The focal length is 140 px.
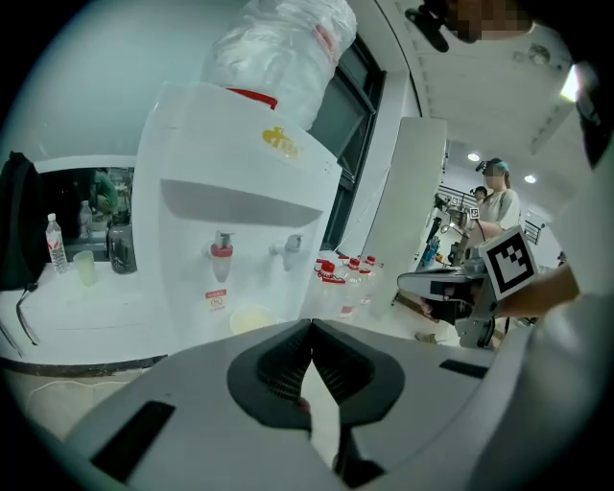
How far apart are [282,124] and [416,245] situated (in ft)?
4.034

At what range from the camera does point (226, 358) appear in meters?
0.054

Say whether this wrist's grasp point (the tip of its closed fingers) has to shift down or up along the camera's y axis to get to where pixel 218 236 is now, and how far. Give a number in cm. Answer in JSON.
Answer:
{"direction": "up", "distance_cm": 6.4}

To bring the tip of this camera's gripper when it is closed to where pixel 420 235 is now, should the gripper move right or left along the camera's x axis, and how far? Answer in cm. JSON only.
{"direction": "right", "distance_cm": 87.1}

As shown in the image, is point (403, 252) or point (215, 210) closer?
point (215, 210)

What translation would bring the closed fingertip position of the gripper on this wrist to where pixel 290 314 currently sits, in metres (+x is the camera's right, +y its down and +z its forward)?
(-0.052, 0.116, 0.231)

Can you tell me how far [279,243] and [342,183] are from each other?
116.2 cm

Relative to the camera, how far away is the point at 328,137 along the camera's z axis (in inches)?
41.92

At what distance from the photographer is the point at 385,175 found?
3.704 ft

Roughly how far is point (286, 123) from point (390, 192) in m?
1.253

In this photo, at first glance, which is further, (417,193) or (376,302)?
(376,302)

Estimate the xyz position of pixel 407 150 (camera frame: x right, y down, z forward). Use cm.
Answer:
(86.3, -83.8, 98.0)

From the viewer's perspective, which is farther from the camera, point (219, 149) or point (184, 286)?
point (184, 286)

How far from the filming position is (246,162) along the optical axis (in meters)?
0.140

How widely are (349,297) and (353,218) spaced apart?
31.76 inches

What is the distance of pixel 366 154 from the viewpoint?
1229 millimetres

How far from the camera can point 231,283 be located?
22.4 centimetres

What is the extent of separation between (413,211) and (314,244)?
111.6cm

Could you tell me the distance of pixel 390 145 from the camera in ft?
3.501

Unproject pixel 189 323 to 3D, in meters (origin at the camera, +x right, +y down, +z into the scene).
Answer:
(-0.190, 0.125, 0.179)

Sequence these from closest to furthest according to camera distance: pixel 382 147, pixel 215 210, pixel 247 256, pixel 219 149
pixel 219 149 < pixel 215 210 < pixel 247 256 < pixel 382 147

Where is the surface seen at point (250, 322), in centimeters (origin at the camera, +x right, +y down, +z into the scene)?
(-9.8, 13.1, 22.3)

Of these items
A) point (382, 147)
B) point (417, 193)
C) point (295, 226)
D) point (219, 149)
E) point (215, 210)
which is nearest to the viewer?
point (219, 149)

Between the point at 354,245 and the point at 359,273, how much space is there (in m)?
0.554

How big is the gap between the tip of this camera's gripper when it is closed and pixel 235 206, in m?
0.152

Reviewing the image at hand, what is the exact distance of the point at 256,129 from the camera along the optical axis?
132mm

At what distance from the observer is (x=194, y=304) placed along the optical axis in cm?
18.4
